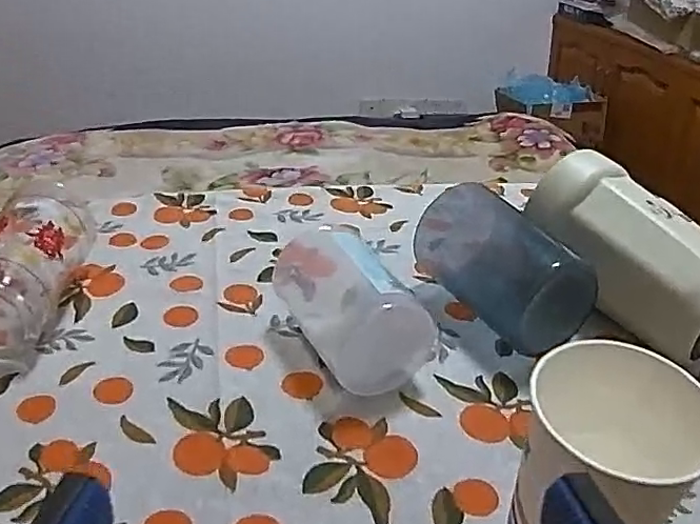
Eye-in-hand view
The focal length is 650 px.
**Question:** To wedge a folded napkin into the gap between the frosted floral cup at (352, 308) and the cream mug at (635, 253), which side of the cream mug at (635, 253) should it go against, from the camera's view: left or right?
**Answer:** left

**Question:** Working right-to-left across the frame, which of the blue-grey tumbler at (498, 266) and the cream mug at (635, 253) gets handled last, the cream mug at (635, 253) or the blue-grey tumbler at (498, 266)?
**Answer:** the blue-grey tumbler

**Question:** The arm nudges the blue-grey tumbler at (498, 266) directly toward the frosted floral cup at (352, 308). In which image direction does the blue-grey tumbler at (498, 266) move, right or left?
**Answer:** left

